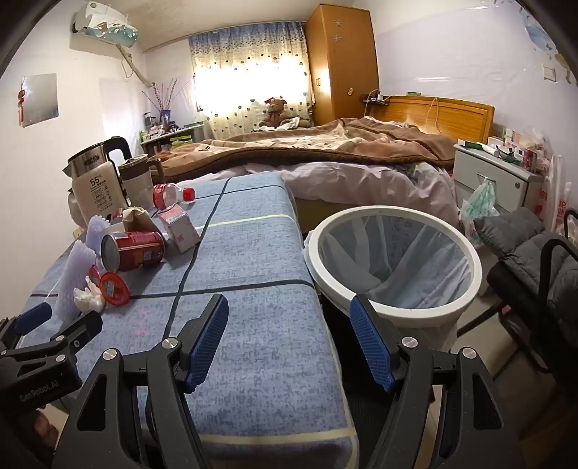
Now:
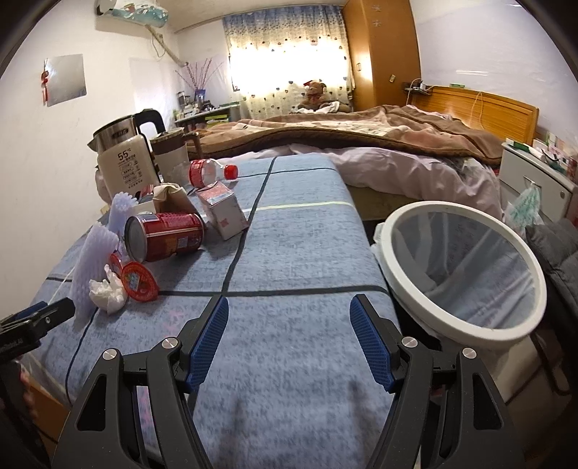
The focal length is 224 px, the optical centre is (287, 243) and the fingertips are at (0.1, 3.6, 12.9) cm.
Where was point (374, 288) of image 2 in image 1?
[298, 282]
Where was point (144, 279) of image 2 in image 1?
[118, 286]
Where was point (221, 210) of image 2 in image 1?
[177, 228]
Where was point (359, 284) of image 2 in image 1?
[285, 279]
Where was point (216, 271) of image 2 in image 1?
[174, 277]
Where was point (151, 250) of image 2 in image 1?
[122, 262]
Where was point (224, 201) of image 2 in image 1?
[179, 220]
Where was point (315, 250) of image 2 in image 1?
[253, 255]
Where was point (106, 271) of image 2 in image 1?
[87, 281]
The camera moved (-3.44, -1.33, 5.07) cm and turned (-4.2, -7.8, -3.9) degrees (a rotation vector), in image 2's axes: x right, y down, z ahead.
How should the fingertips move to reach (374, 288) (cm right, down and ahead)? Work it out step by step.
In image 1: (298, 282)
Lens distortion: too large to triangulate
Depth ≈ 17.8 cm
Right of the camera ≈ 7.4 cm
Down from the camera ≈ 3.9 cm
From the fingertips = (right, down, depth) - fingertips = (7.4, 3.9, 17.8) - (0.1, 3.6, 12.9) = (7.3, 0.3, 4.9) cm
Would the fingertips close on that exact spot? no
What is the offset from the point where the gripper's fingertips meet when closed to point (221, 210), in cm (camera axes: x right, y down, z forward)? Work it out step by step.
In image 1: (177, 228)
Lens distortion: small
With the camera's turn undone = (177, 228) rotated by (4.2, 7.8, 3.9) degrees = (214, 207)
Parallax in x = 214 - 221 = -7 px, too small to triangulate
Depth ≈ 24.1 cm
Right of the camera ≈ -7.4 cm
Down from the camera ≈ -3.6 cm
From the fingertips = (right, down, depth) - fingertips = (-7.4, -3.6, 24.1) - (0.1, 3.6, 12.9) = (-7.5, -7.2, 11.2) cm
Would the fingertips close on that exact spot? no
